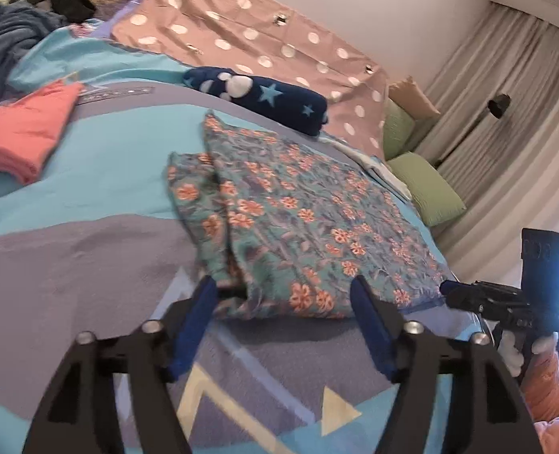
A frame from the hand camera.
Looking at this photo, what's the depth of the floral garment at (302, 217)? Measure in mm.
258 mm or so.
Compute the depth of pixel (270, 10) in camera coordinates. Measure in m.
About 0.846 m from the camera.
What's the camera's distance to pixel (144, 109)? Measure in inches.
12.4 in or so.
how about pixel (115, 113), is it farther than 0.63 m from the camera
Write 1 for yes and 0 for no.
0
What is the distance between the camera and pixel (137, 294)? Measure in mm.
It's 137 mm away.
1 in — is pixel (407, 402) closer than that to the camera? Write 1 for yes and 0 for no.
0
